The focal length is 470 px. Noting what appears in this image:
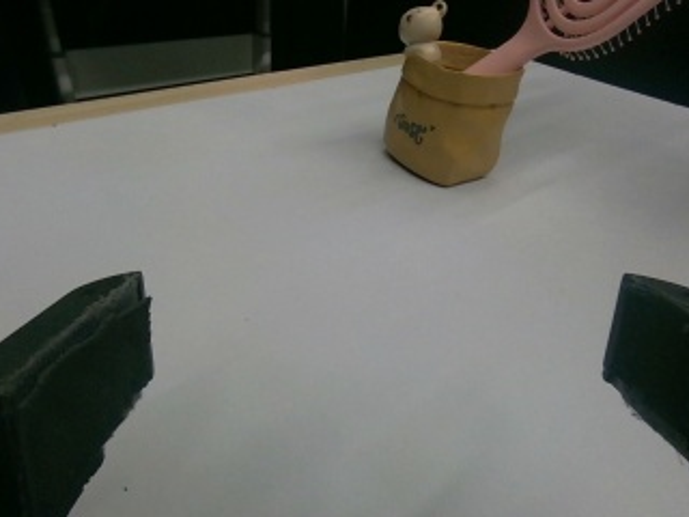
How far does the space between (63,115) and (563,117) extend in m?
0.476

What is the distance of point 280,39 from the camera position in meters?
1.916

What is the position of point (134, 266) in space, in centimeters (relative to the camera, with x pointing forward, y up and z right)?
(22.9, -0.4, -10.4)

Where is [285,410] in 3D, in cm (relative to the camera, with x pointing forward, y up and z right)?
(17.5, -5.7, -2.2)

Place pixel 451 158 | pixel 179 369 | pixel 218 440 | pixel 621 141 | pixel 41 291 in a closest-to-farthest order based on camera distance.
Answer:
pixel 218 440, pixel 179 369, pixel 41 291, pixel 451 158, pixel 621 141

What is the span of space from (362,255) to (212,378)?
4.24 inches

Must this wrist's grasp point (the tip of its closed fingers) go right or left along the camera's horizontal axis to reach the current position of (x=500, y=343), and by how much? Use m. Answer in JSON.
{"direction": "right", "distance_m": 0.064}

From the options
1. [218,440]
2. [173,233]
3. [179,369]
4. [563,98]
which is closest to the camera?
[218,440]

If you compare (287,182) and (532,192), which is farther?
(532,192)

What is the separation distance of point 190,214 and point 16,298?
97 millimetres

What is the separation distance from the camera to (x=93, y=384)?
0.227 feet

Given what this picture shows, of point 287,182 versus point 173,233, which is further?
point 287,182

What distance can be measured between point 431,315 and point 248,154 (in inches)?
7.36

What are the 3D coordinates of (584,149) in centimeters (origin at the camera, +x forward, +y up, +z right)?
(41.2, 9.5, 21.1)

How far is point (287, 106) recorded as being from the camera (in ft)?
1.364

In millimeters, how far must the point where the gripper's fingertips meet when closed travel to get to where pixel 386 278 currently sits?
130

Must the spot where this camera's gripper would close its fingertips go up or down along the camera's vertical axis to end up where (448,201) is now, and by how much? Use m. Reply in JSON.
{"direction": "up", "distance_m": 0.045}

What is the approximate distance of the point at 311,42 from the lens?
2.018 metres

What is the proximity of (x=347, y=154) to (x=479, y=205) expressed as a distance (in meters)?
0.105

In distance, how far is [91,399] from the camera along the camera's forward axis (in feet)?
0.225

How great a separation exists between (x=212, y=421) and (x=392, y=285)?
4.37 inches

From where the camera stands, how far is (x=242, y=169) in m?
0.317

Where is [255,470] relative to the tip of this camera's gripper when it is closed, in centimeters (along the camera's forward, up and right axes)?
(4.2, -6.4, -3.7)

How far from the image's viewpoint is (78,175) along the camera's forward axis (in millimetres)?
289

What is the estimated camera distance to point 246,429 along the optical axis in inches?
6.59

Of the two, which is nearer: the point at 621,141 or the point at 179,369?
the point at 179,369

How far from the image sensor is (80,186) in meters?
0.280
